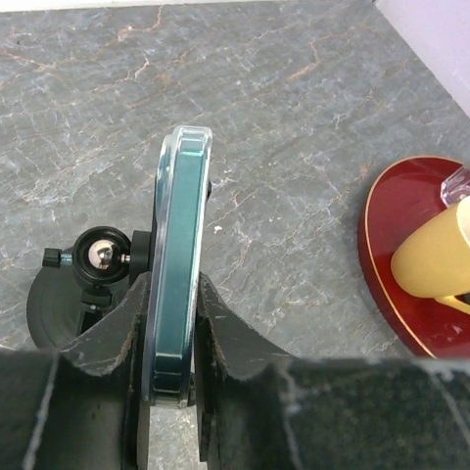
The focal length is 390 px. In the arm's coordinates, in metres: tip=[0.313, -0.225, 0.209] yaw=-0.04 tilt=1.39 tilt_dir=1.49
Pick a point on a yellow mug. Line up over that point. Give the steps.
Yellow mug: at (441, 261)
Going straight down, the gripper lands at: (175, 284)
Error right in the picture ≈ 0.283 m
Error up in the picture ≈ 0.096 m
Picture right, in the arm's axes = (cos(yaw), sin(yaw)) = (cos(-0.04), sin(-0.04)) = (0.999, -0.040)
Picture up, in the arm's axes = (-sin(yaw), cos(yaw)) = (0.040, 0.999)
Move = error right × picture right + error up × picture up = 0.283 × (0.999, -0.040) + 0.096 × (0.040, 0.999) = (0.287, 0.085) m
Goal = tip + move = (0.313, -0.225) + (0.287, 0.085) = (0.600, -0.140) m
Distance to move = √(0.287² + 0.085²) = 0.299 m
Lined up before the move (within 0.02 m)? 0.299 ≥ 0.02, so no
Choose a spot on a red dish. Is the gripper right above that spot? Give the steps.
Red dish: at (403, 198)
Going straight down, the gripper lands at: (175, 284)
Error right in the picture ≈ 0.336 m
Error up in the picture ≈ 0.219 m
Picture right, in the arm's axes = (cos(yaw), sin(yaw)) = (cos(-0.04), sin(-0.04)) = (0.999, -0.040)
Picture up, in the arm's axes = (-sin(yaw), cos(yaw)) = (0.040, 0.999)
Move = error right × picture right + error up × picture up = 0.336 × (0.999, -0.040) + 0.219 × (0.040, 0.999) = (0.344, 0.205) m
Goal = tip + move = (0.313, -0.225) + (0.344, 0.205) = (0.657, -0.020) m
Distance to move = √(0.344² + 0.205²) = 0.400 m
Lined up (within 0.02 m)? 0.400 ≥ 0.02, so no
